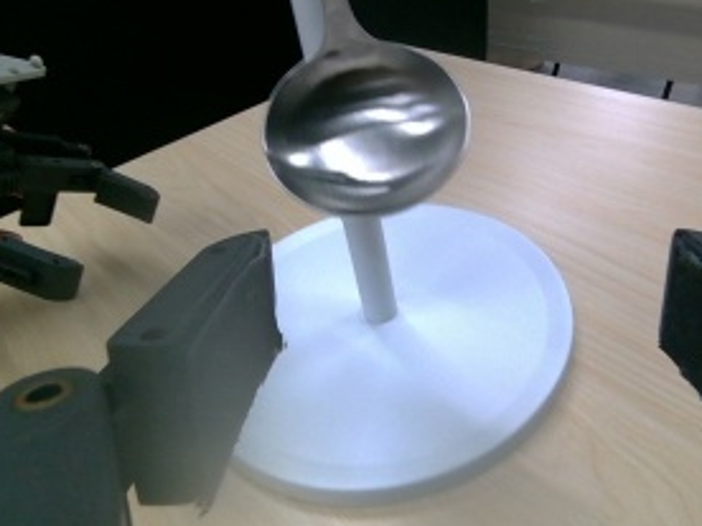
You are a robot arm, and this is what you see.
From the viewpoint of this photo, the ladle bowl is 183 mm away.
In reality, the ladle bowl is 68 mm wide.
